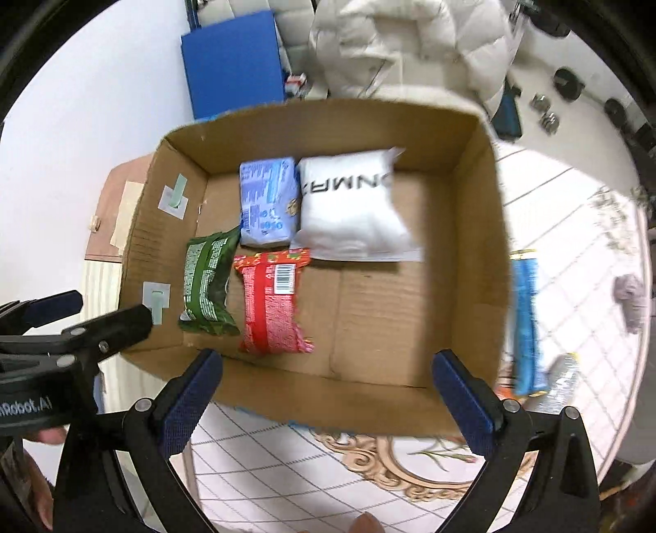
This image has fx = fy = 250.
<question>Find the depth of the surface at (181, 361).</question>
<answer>22.0 centimetres</answer>
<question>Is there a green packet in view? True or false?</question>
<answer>true</answer>
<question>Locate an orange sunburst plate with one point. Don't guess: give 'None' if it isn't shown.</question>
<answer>None</answer>
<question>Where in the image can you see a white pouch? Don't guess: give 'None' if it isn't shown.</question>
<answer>(351, 215)</answer>
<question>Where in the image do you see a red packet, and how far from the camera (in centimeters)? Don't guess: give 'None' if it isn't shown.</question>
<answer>(272, 306), 23.5 centimetres</answer>
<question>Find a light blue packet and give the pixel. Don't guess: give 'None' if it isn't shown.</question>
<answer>(269, 207)</answer>
